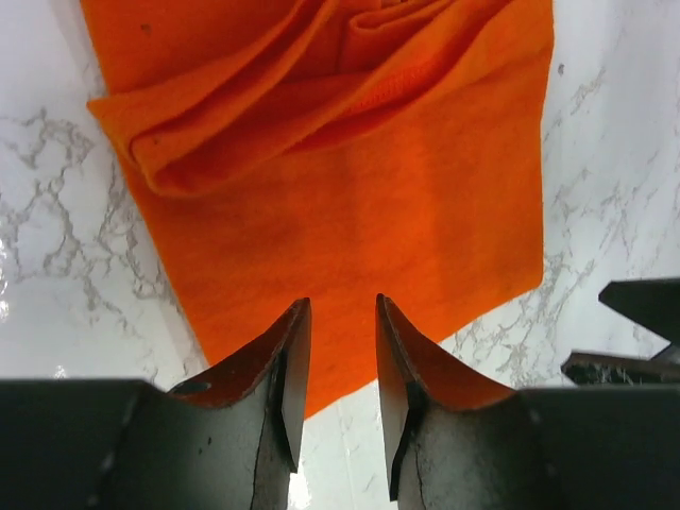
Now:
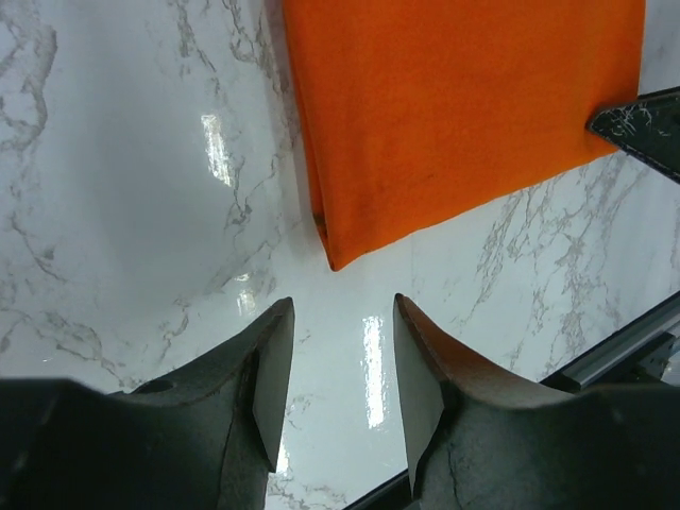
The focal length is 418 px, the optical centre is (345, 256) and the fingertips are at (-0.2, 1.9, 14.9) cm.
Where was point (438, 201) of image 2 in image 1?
[342, 383]
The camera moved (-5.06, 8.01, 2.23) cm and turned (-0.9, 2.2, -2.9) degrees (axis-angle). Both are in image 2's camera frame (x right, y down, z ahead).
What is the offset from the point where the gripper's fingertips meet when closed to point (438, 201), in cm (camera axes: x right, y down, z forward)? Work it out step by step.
Same point in image 1: (342, 383)
Lens distortion: small
With the camera's turn undone = (342, 383) rotated by (0.9, -2.2, 2.9) degrees = (320, 375)
Parallax in y = 375 - 201 = 174 px
Pixels from centre = 375 - 256 = 119 px
Depth = (focal length * move down - pixels from centre * move ahead) / parallax = (418 * 8.01 - 119 * 2.23) / 174 = (3348.18 - 265.37) / 174 = 3082.81 / 174 = 17.7 cm
Right of the camera = (x - centre x) * depth / focal length = (438 - 345) * 17.7 / 418 = 3.9 cm
Down from the camera = (y - centre y) * depth / focal length = (201 - 256) * 17.7 / 418 = -2.3 cm
From the fingertips = (right, down, depth) - fingertips = (3.9, -2.3, 17.7) - (-0.2, 1.9, 14.9) = (4.1, -4.2, 2.8) cm
Is that point where the fingertips would close? no
